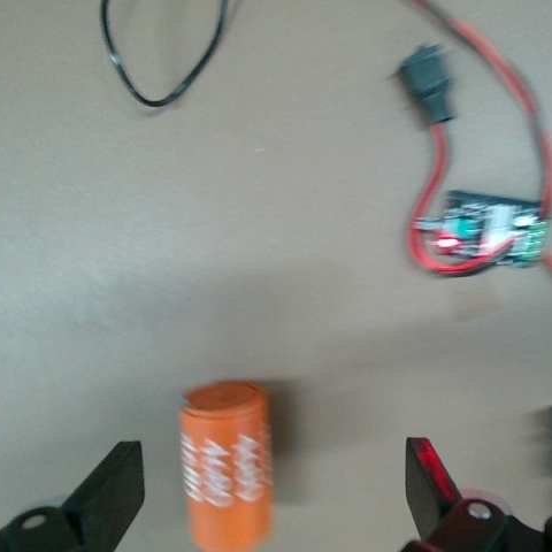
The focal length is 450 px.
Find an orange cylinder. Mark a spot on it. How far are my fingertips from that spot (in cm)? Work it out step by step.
Where the fingertips would meet: at (276, 449), depth ≈ 16.4 cm
Orange cylinder: at (225, 436), depth ≈ 22.5 cm
Ahead = object depth − fingertip depth = 22.5 − 16.4 = 6.1 cm
Right of the fingertips ≈ -3.0 cm
Down from the fingertips ≈ 1.7 cm
Distance = √(ahead² + right² + down²) = √(6.1² + (-3.0)² + 1.7²) = 7.0 cm
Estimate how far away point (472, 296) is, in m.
0.244
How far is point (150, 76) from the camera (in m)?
0.246
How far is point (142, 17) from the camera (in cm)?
24.3
